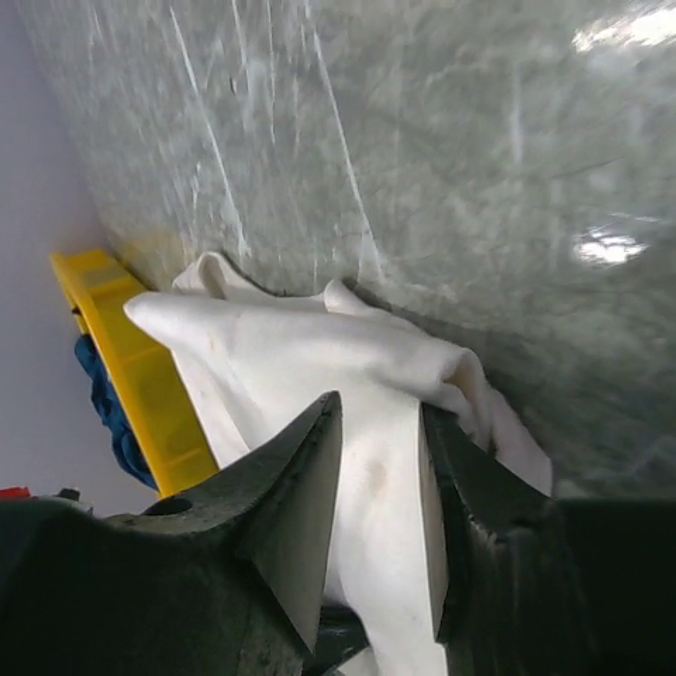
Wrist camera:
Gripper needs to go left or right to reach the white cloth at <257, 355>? left
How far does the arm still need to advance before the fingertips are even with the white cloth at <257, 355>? 3.8 centimeters
